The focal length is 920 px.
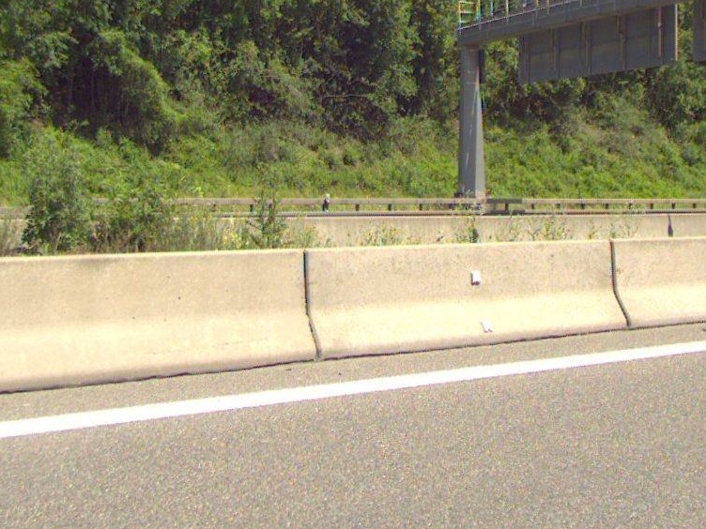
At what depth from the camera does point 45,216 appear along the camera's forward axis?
746 cm

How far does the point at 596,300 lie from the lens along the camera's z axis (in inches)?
361

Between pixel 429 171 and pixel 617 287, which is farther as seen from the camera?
pixel 429 171

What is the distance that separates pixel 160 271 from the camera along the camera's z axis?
22.0ft

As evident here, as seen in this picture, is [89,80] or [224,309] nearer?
[224,309]

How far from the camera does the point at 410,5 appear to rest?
4467 cm

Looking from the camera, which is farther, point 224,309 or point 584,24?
point 584,24

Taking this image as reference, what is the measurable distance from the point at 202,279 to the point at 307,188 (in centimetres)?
2717

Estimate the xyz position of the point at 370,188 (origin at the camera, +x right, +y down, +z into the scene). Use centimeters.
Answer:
(66, -288, 3650)

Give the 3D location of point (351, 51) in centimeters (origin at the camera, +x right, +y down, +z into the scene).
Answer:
(-7, -966, 4281)

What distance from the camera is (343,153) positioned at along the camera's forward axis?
4049cm

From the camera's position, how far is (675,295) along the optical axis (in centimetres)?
974

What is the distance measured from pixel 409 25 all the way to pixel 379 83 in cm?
393

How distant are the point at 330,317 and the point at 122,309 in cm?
173

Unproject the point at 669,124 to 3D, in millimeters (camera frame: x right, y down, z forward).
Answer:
(18088, -7777, 53802)

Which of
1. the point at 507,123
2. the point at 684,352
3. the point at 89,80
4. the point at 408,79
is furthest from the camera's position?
the point at 507,123

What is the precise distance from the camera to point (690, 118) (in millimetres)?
53303

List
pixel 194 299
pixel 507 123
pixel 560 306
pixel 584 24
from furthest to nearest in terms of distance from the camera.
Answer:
pixel 507 123
pixel 584 24
pixel 560 306
pixel 194 299

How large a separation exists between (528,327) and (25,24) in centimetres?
3291

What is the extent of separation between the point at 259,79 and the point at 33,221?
109 ft

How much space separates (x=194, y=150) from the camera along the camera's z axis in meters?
35.5

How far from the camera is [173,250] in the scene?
675cm

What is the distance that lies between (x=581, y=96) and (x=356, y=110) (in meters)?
19.4
